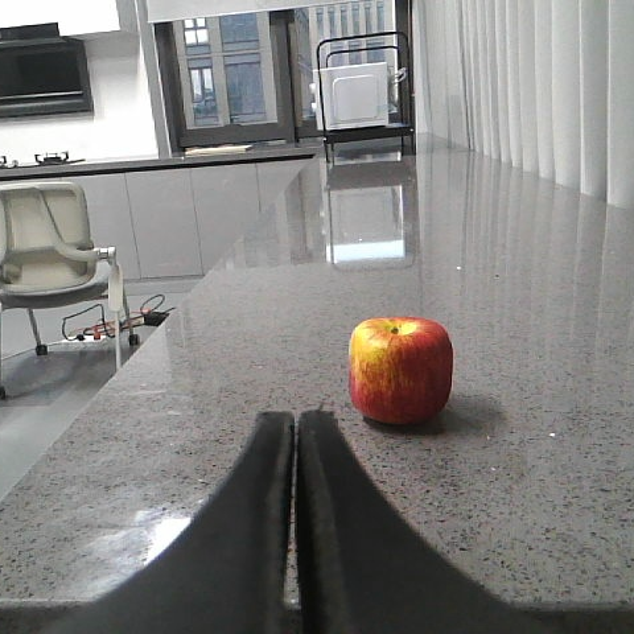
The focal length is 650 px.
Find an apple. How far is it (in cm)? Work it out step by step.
Location: (399, 355)
Endpoints: (400, 317), (400, 423)
Apparent span = 423 - 317 = 106 px
Real span ~ 7.1 cm
Distance from the camera = focal length * real span / apparent span = 650 * 7.1 / 106 = 43.5 cm
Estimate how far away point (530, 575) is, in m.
0.29
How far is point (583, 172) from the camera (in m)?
1.31
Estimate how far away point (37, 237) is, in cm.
255.7
